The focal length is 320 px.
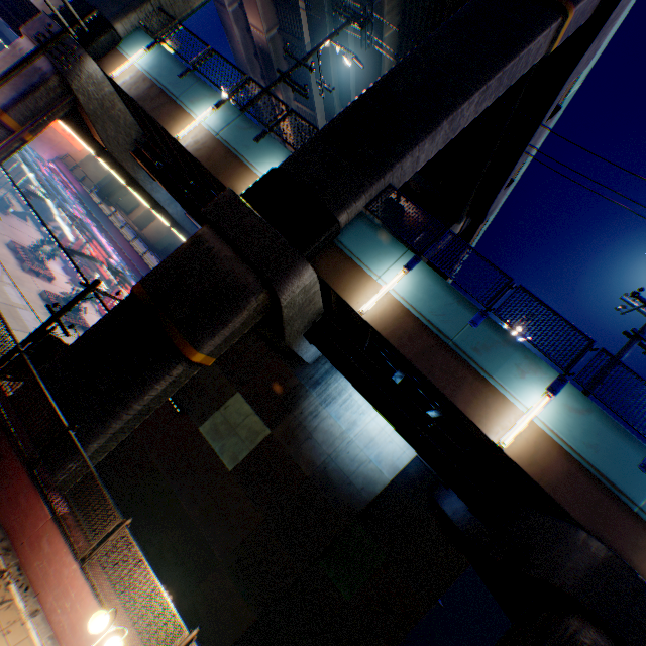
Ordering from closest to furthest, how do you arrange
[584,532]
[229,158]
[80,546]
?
[80,546], [584,532], [229,158]

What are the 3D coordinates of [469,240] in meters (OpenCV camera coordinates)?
(13.93, -7.80, 30.64)

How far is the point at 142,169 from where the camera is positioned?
59.8 feet

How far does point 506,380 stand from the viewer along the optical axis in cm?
870

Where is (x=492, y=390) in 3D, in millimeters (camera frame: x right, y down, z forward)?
(4560, 1810, 8711)

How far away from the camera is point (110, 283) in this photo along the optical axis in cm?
3438

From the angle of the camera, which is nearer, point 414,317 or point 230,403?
point 414,317

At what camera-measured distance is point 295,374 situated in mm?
18422

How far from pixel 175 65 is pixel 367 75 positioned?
1542 centimetres

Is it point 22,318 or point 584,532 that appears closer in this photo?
point 584,532

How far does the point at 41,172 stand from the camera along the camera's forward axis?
29.4 metres

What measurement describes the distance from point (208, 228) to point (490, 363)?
9.36 m

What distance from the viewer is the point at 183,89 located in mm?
13133

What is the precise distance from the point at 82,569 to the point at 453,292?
10.9 m

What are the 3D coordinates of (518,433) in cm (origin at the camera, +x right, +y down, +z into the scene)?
(505, 286, 836)

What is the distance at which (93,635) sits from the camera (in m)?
6.26

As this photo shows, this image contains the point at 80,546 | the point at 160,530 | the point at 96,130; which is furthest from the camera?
the point at 160,530

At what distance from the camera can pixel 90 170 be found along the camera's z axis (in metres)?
48.2

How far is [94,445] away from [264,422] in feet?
31.2

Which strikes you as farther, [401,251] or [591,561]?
[401,251]

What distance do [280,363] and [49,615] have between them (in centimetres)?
1308

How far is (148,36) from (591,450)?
2225cm

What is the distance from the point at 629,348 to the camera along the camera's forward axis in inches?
357
